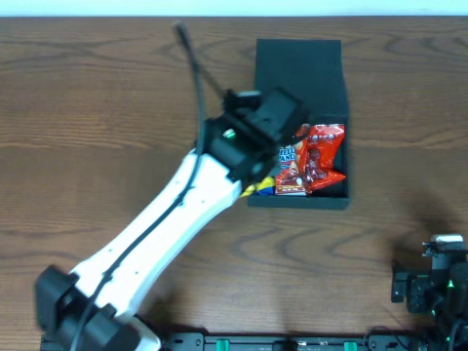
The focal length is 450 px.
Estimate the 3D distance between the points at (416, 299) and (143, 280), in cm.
47.1
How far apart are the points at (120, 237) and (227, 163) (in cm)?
12.9
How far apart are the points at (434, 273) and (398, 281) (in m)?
0.06
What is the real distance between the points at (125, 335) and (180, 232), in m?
0.11
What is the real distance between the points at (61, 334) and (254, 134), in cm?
28.5
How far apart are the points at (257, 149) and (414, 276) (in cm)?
38.3
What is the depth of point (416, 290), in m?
0.70
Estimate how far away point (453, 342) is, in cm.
59.2
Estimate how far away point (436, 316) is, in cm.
66.0
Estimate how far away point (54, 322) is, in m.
0.43
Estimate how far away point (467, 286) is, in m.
0.57
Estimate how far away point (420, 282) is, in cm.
69.9
